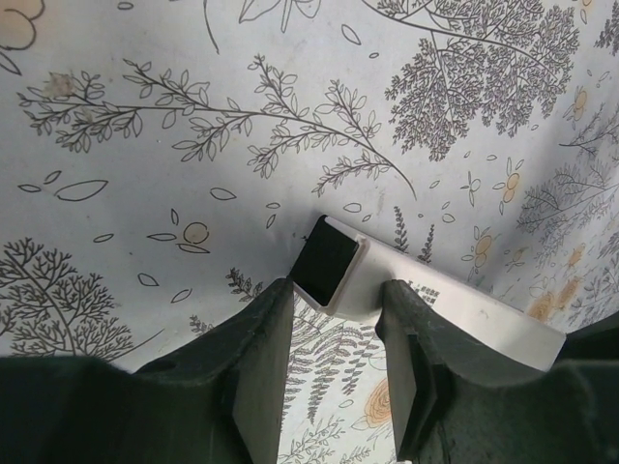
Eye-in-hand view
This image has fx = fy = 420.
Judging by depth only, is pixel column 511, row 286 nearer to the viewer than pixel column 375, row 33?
no
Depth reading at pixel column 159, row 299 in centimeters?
13.1 cm
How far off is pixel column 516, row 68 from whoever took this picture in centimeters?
17.3 cm
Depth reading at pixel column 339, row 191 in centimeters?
15.0 cm
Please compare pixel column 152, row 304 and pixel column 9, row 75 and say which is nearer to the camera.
pixel column 9, row 75
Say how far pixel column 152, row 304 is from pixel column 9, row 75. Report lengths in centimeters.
6.8 cm
